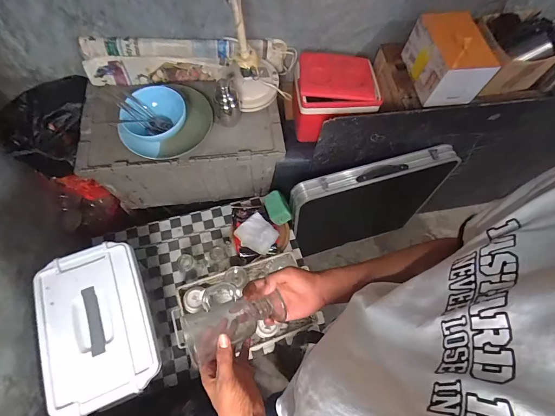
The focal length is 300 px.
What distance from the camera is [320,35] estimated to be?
104.7cm

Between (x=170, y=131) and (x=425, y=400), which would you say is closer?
(x=425, y=400)

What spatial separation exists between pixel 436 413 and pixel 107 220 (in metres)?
1.264

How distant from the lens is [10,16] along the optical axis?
32.26 inches

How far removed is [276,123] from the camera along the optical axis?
940 millimetres

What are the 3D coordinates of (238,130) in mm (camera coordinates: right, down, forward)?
(-118, -234, 911)

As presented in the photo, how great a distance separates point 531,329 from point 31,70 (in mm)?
1331

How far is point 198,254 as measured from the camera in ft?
3.489

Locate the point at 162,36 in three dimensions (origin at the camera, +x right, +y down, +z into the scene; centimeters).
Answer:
(-35.2, -52.6, 92.4)

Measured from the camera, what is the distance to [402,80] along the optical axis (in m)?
0.984

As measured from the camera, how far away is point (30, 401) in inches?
27.60

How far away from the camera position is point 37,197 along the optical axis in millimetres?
1017

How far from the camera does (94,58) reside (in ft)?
2.998

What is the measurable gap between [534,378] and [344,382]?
15.9cm

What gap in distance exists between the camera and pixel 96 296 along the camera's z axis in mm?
790

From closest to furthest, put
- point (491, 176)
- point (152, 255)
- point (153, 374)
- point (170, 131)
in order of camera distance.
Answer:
point (153, 374), point (170, 131), point (152, 255), point (491, 176)

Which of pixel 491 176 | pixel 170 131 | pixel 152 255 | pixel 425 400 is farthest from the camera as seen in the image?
pixel 491 176

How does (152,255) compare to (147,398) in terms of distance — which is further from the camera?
(152,255)

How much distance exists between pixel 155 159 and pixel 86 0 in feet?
1.473

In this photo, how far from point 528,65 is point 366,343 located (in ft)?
3.335

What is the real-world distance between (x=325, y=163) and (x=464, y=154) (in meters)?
0.533

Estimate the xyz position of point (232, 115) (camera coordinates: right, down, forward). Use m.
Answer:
(-0.135, -0.275, 0.899)

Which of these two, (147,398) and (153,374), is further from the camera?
(147,398)
